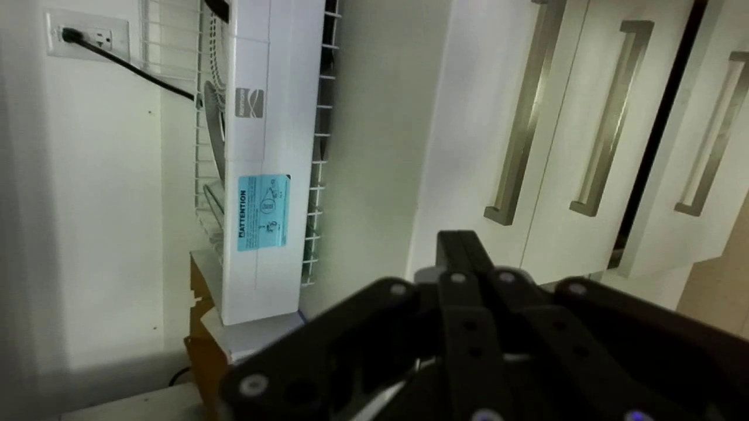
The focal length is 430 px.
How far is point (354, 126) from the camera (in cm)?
50.4
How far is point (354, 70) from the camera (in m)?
0.496
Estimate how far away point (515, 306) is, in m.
0.112
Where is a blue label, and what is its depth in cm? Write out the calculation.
Pixel: (263, 214)
Edge pixels: (262, 248), (264, 174)
Apparent size = √((264 − 262)² + (248 − 174)²) = 74 px
Real size ≈ 9.5 cm
Depth = focal length × real size / apparent size = 430 × 9.5 / 74 = 55.2 cm
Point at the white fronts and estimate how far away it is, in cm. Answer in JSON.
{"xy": [597, 88], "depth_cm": 51.4}
